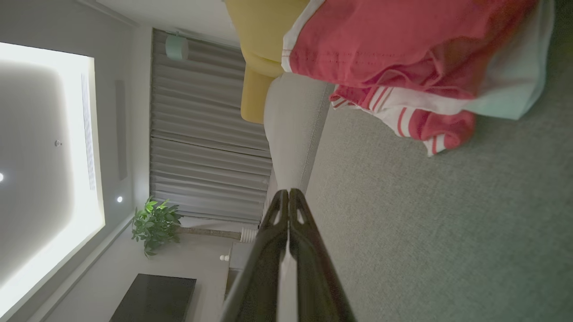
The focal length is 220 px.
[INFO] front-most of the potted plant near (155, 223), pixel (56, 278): Pixel (56, 278)
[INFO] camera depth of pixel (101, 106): 9 feet
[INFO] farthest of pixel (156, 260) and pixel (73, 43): Pixel (156, 260)
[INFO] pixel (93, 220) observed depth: 9 feet
